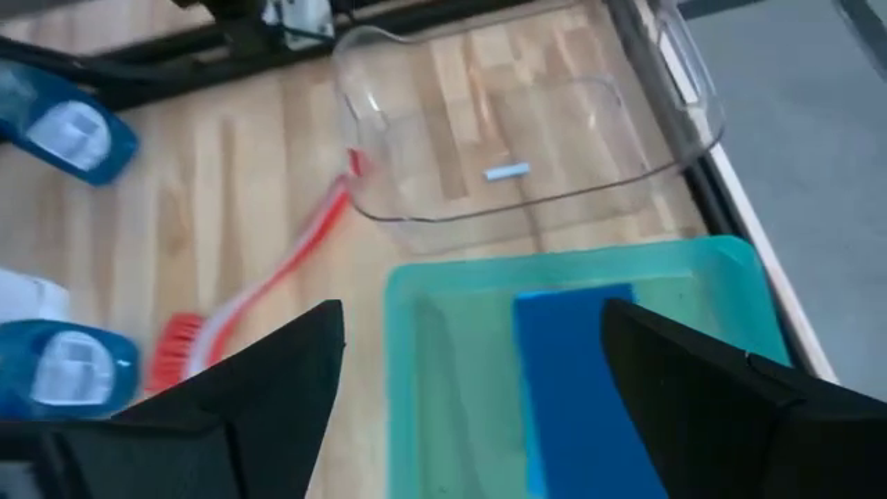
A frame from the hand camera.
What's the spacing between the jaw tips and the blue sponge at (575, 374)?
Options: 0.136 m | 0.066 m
0.136 m
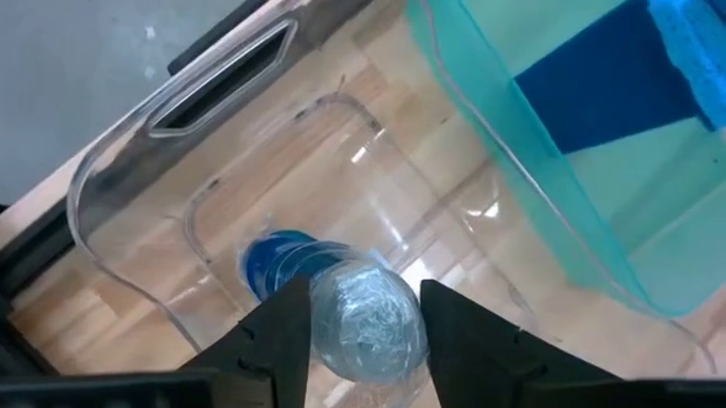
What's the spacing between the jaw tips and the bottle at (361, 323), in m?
0.019 m
